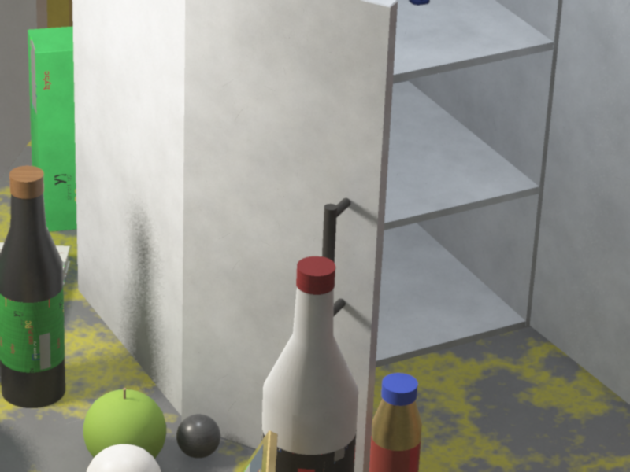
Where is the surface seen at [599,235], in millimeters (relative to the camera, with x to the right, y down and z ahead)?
(265, 0, 2062)

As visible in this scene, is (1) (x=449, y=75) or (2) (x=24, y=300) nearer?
(2) (x=24, y=300)

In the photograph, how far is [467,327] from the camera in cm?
218.3

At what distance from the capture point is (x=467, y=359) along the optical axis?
2149 mm

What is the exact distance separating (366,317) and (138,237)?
0.277 metres

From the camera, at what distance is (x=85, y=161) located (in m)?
2.134

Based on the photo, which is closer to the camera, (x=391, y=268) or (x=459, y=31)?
(x=459, y=31)

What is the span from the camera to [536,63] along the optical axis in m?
2.079

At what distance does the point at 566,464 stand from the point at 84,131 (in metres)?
0.555

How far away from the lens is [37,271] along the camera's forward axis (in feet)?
6.498

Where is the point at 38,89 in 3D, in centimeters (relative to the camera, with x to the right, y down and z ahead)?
(-28.0, -14.9, 224.3)

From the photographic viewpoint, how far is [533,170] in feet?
6.970

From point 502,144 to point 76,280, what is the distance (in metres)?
0.453

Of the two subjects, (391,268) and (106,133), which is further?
(391,268)

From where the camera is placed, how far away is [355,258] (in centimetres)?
185.4

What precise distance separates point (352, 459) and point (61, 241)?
0.636 m

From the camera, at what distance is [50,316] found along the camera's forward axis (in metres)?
2.008
